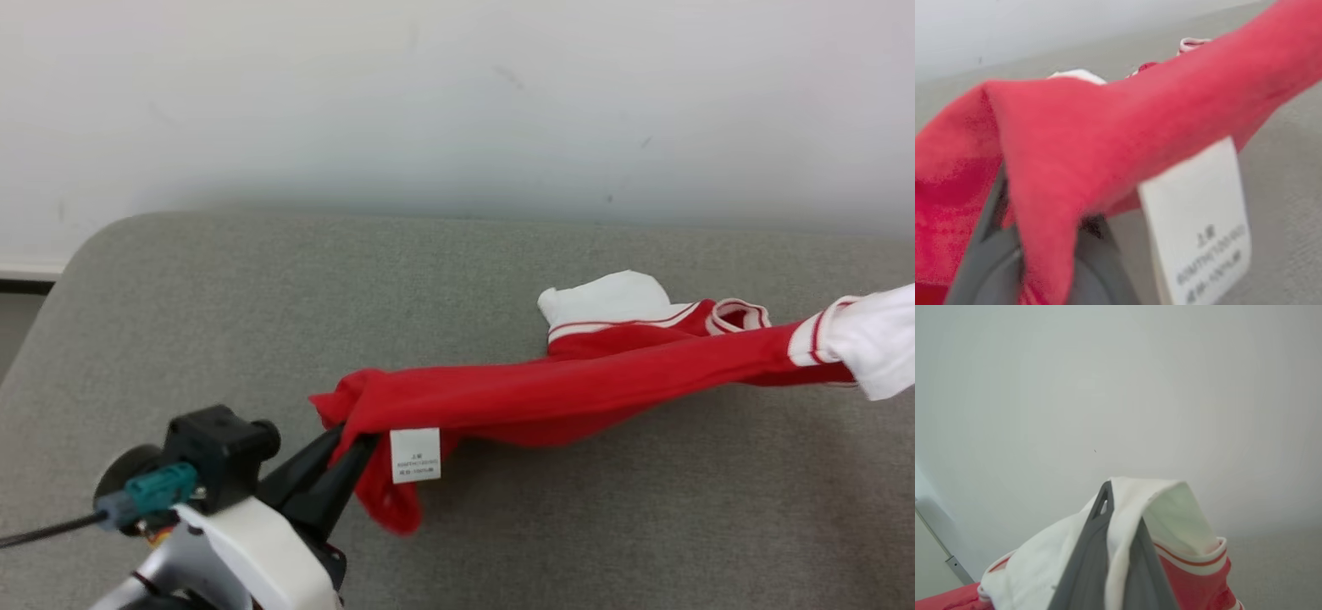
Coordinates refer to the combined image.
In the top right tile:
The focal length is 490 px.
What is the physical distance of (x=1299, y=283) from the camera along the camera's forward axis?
1.248ft

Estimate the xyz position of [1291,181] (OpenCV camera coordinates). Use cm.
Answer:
(14.2, 2.2, 44.9)

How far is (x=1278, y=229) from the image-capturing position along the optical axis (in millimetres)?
408

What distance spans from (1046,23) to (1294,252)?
0.456 metres

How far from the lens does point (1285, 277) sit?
0.381 metres

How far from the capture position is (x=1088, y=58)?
1.817 feet

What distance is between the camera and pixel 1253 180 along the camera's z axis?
0.440 m

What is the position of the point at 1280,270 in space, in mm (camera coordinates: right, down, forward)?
(111, 81, 383)

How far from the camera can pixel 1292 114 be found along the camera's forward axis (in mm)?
517

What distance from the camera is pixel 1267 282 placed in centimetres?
37.5

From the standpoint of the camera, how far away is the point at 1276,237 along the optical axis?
40.4 centimetres
